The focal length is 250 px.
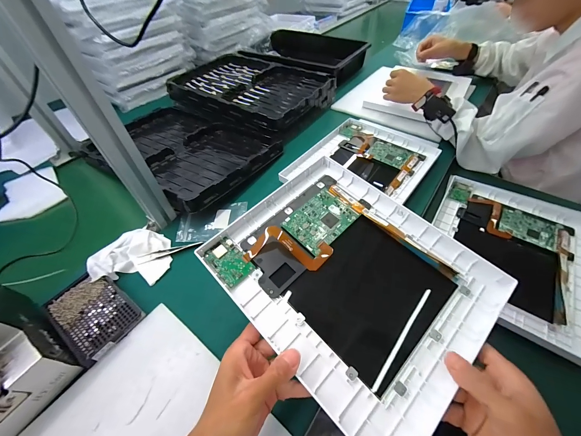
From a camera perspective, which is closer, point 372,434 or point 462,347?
point 372,434

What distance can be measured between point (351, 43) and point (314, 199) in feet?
3.842

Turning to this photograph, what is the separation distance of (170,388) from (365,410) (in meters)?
0.250

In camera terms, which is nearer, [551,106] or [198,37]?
[551,106]

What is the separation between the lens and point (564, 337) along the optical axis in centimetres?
38.1

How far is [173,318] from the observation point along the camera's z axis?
1.268 feet

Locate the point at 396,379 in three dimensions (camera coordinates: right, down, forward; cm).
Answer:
(10.9, 16.5, 25.8)

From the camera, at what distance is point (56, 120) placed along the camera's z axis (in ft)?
2.100

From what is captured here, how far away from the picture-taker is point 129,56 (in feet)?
2.477

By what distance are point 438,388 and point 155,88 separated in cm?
107.7

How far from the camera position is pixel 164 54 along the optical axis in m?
0.839

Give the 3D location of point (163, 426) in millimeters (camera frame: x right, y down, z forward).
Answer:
(-155, 254, 307)

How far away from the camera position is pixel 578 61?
48.0 centimetres

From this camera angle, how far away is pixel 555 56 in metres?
0.551

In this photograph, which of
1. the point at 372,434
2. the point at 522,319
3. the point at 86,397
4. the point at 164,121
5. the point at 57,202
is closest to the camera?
the point at 372,434

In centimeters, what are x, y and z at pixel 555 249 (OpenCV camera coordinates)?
(48.4, 5.7, 46.0)

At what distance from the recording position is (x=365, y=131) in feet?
2.223

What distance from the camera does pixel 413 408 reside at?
0.244 metres

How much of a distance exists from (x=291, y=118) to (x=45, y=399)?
0.671 m

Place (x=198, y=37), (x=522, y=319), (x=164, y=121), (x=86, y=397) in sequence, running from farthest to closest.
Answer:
(x=198, y=37) → (x=164, y=121) → (x=522, y=319) → (x=86, y=397)

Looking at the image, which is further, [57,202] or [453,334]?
[57,202]

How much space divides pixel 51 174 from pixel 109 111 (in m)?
0.489

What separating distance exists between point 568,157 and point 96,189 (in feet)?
3.990
